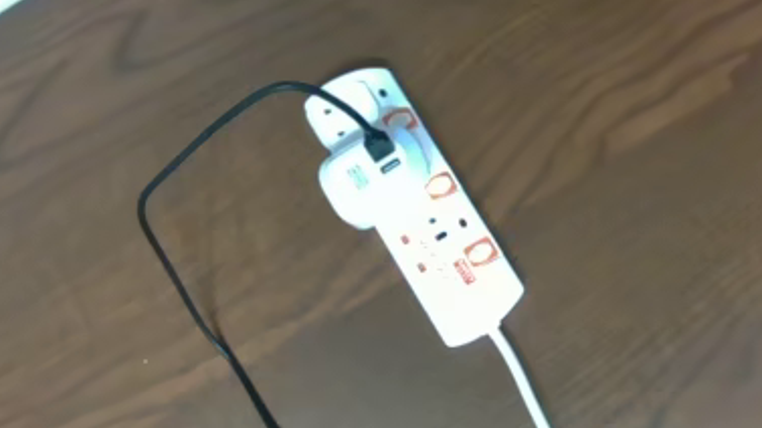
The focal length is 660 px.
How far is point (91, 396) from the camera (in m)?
0.490
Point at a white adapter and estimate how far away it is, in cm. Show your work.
Location: (397, 192)
Opposite edges: (327, 83), (483, 333)
Apparent span = √((483 - 327)² + (333 - 83)²) = 295 px
Real span ≈ 20.4 cm
Distance = focal length × real span / apparent span = 660 × 20.4 / 295 = 45.6 cm
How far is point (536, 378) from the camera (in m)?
0.455
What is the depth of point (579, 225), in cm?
45.9
